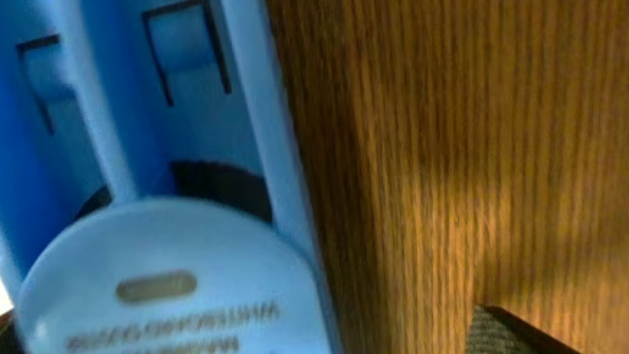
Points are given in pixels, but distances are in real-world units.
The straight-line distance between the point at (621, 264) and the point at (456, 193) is four centimetres.
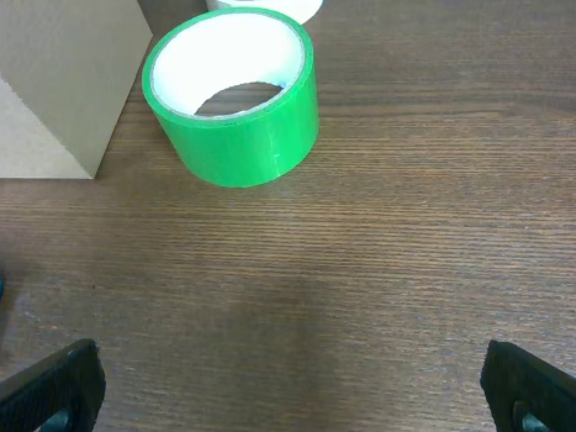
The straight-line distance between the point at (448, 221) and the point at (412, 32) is fifteen centimetres.
